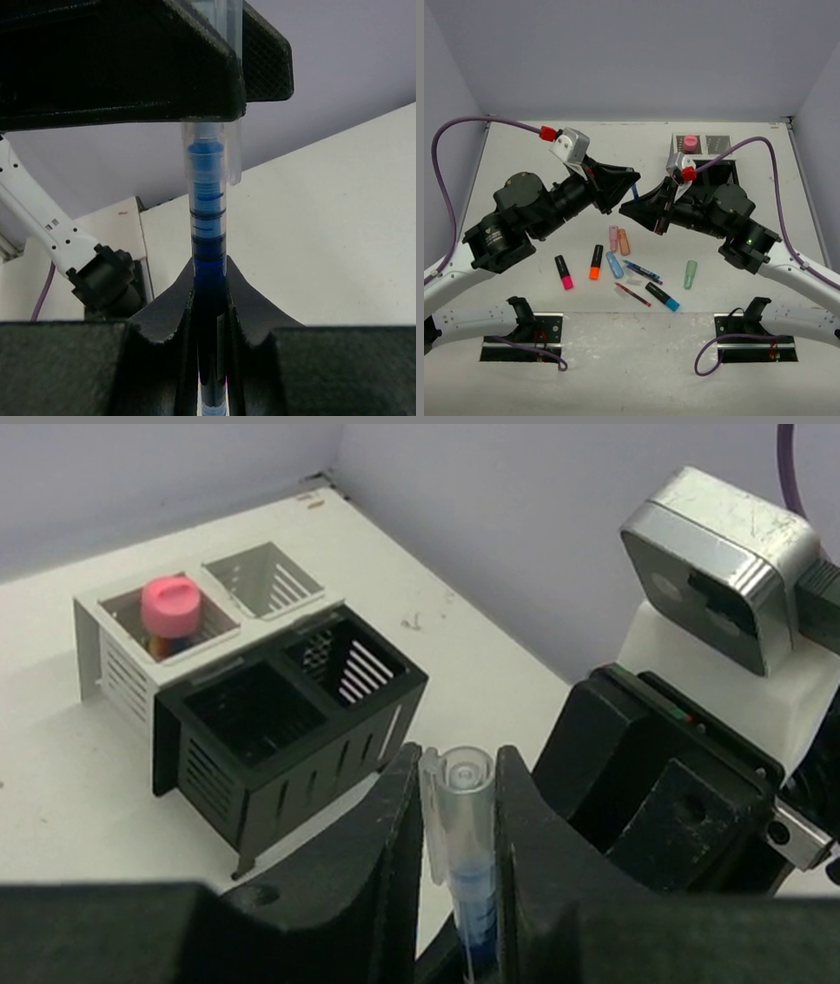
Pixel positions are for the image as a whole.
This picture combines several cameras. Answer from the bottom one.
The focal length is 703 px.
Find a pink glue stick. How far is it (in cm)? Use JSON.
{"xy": [170, 609], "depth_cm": 53.0}
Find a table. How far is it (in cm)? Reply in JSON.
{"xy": [17, 780], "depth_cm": 55.2}
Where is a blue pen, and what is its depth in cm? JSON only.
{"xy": [462, 860], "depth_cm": 14.6}
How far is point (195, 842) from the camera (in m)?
0.568
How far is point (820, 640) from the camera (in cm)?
16.4
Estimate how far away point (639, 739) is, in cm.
18.7
